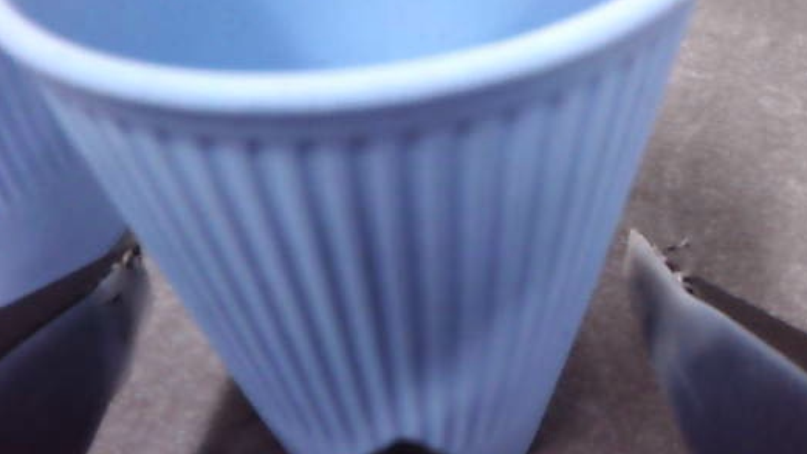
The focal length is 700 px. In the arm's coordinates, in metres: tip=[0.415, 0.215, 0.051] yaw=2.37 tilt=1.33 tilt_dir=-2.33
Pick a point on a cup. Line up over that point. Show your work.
Cup: at (369, 118)
Spot straight below the gripper: (398, 366)
Offset right in the image ≈ 0.000 m
Offset up in the image ≈ -0.049 m (measured in the arm's xy plane; from this camera angle, the point appears above the landing spot)
Image right, in the arm's axes = (cos(yaw), sin(yaw)) = (cos(2.37), sin(2.37)) = (-0.717, 0.697)
Image up, in the arm's axes = (-sin(yaw), cos(yaw)) = (-0.697, -0.717)
Move = offset right · image right + offset up · image up = 0.000 · (-0.717, 0.697) + (-0.049) · (-0.697, -0.717) = (0.034, 0.035) m
Target = tip + move = (0.415, 0.215) + (0.034, 0.035) = (0.449, 0.250) m
Distance to move = √(0.034² + 0.035²) = 0.049 m
Lined up before moving (within 0.02 m)? 0.049 ≥ 0.02, so no
